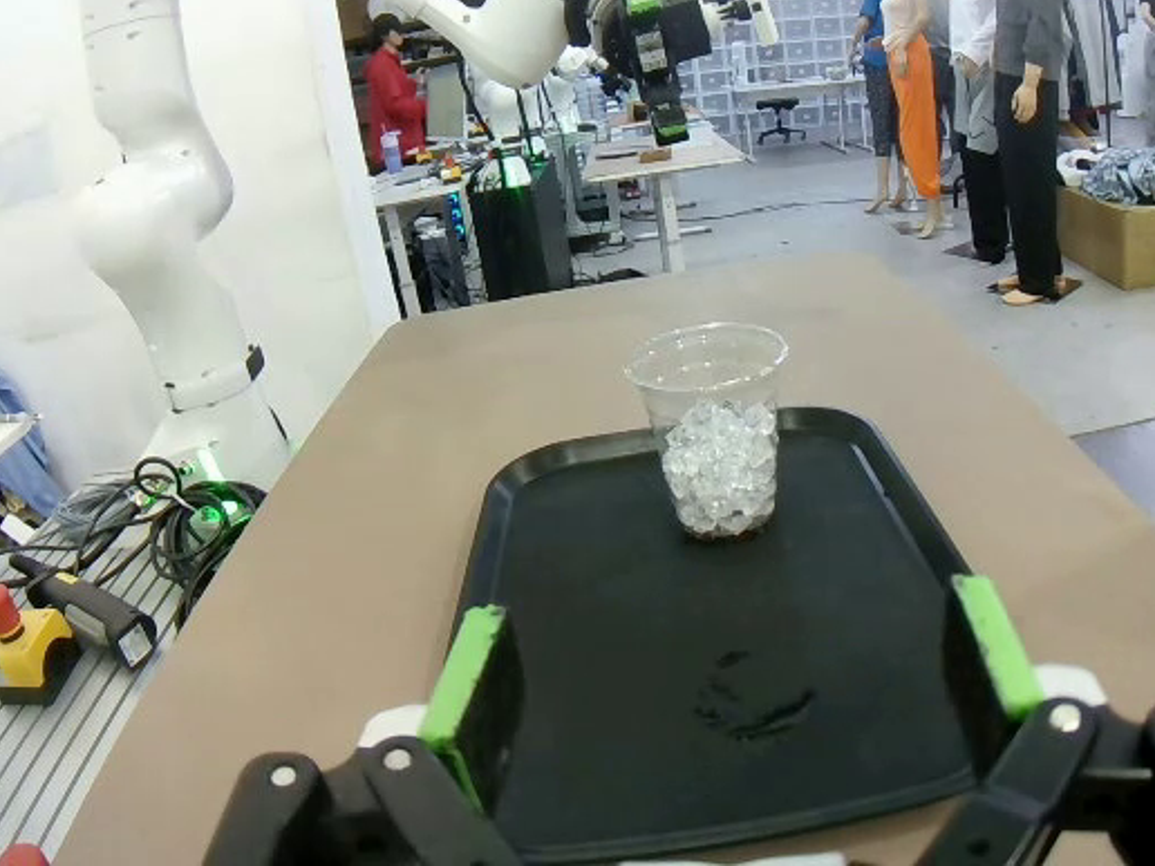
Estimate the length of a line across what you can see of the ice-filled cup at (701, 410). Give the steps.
Real span ~ 11.5 cm
Opposite edges: (692, 532), (709, 325)
Span in pixels = sqrt((709 - 692)**2 + (532 - 325)**2) = 208 px
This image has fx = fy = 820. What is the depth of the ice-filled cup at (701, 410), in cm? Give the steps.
Depth = focal length * real span / span in pixels = 820 * 11.5 / 208 = 45.3 cm
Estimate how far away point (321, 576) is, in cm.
47.1
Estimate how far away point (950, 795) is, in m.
0.257
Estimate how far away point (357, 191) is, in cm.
191.6
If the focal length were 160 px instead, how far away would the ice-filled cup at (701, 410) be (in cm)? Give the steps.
Depth = focal length * real span / span in pixels = 160 * 11.5 / 208 = 8.8 cm
